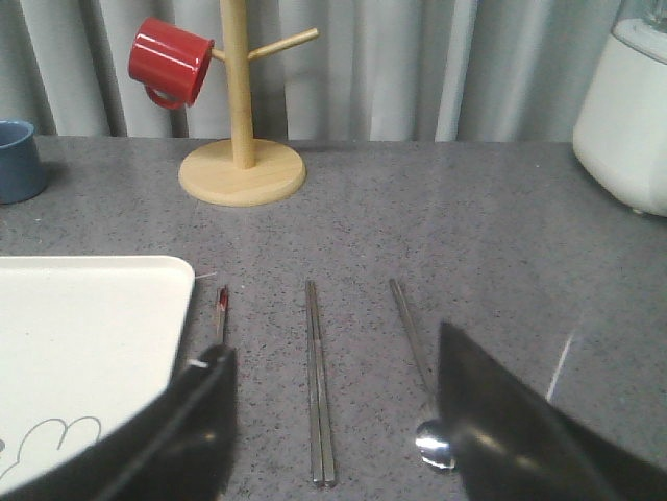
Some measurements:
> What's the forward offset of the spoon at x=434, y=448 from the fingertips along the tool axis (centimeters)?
About 17.0cm.
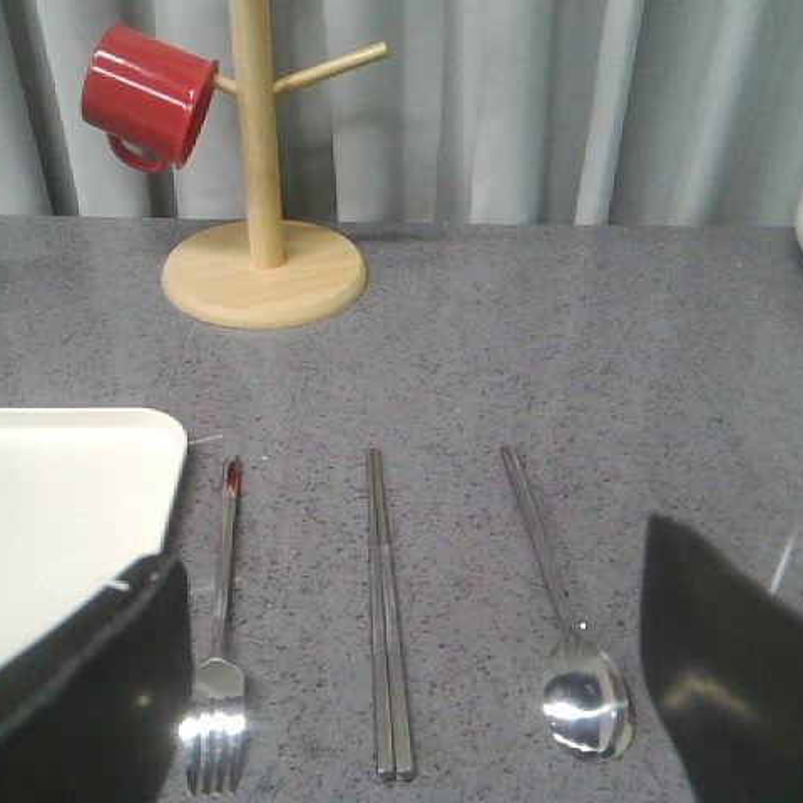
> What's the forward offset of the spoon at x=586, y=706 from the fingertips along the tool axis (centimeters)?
About 17.5cm.
